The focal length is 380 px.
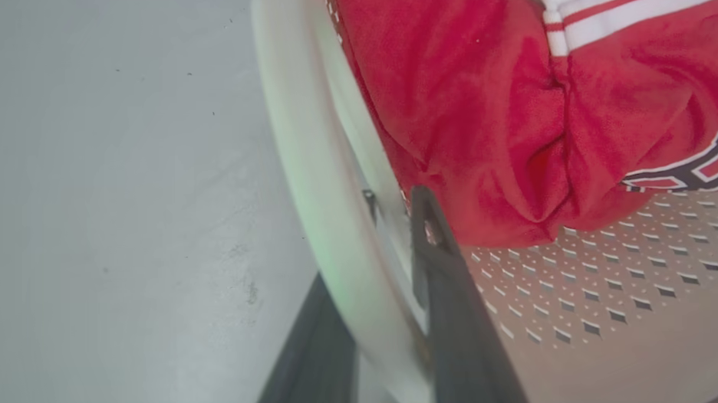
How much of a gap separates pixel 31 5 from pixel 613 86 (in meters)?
0.40

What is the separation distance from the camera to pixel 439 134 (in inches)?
7.30

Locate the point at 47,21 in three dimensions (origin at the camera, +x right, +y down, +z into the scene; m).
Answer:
(-0.236, -0.137, 0.292)

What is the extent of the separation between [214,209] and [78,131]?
0.400 ft

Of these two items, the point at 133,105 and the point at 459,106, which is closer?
the point at 459,106

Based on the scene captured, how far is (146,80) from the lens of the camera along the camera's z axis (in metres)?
0.31

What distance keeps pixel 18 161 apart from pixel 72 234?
73mm

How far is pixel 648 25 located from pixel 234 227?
31.8cm

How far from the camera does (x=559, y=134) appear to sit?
0.19m

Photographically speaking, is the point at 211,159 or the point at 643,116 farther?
the point at 211,159

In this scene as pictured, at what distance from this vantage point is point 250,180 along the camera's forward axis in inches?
13.10

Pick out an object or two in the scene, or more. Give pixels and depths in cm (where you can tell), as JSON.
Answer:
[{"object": "laundry basket", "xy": [681, 277]}, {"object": "red-and-white jersey", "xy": [495, 86], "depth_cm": 18.0}]

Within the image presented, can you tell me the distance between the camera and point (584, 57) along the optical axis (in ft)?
0.57

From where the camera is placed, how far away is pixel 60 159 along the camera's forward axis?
32.4 centimetres

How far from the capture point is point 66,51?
30.0 centimetres

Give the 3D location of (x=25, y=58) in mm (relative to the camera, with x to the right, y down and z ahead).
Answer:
(-256, -110, 300)

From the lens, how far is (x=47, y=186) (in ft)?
1.08

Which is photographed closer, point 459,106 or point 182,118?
point 459,106
